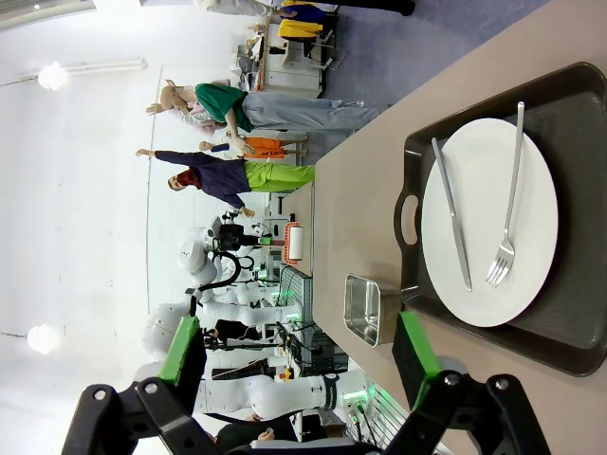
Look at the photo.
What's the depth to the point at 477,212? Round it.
Approx. 41 centimetres
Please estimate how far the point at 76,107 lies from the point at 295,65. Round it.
Approx. 323 centimetres
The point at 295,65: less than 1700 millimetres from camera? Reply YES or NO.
NO
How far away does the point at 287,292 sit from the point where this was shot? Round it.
Approx. 269 centimetres
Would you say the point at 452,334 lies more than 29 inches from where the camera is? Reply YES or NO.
NO
